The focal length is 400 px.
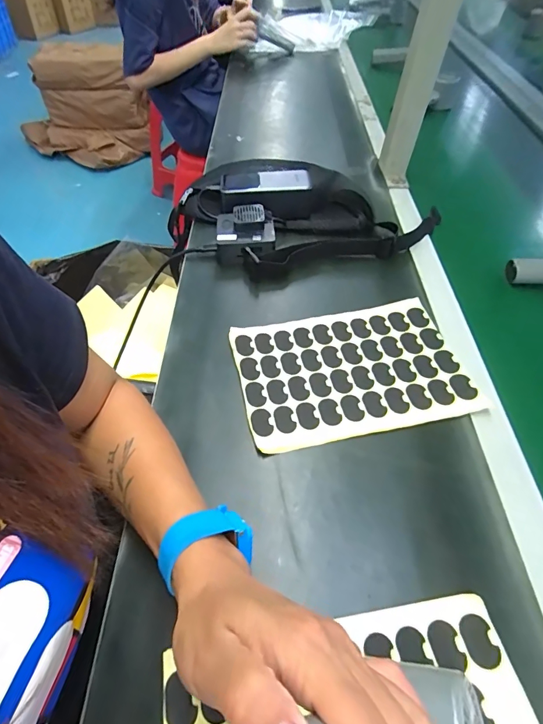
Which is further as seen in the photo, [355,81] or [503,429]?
[355,81]

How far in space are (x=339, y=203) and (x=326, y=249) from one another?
95 mm

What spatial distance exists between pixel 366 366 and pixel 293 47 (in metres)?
1.19

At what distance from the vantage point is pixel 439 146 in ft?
3.12

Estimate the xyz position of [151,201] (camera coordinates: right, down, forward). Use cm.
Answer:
(-66.2, -87.5, 209.4)

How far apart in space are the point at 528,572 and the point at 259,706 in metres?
0.26

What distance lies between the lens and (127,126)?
2.20 metres

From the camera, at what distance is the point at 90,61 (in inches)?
79.13

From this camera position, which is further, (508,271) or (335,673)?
(508,271)

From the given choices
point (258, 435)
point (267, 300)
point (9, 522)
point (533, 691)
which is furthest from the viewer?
point (267, 300)

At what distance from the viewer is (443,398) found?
39.6cm

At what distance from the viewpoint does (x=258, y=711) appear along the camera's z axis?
13.2 cm

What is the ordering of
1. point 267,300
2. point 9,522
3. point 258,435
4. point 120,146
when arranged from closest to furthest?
point 9,522 < point 258,435 < point 267,300 < point 120,146

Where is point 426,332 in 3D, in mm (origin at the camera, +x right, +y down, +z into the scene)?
(166, -33, 443)

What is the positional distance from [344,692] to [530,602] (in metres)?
0.22

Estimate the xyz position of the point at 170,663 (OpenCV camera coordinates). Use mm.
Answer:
(-68, 199, 263)

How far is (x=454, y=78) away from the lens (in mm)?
835

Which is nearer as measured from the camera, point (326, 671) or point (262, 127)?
point (326, 671)

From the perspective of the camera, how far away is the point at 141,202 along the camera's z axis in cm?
213.1

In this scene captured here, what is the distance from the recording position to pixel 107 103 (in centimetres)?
206.3

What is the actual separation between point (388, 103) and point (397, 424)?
3.648 ft

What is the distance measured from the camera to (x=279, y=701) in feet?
0.44
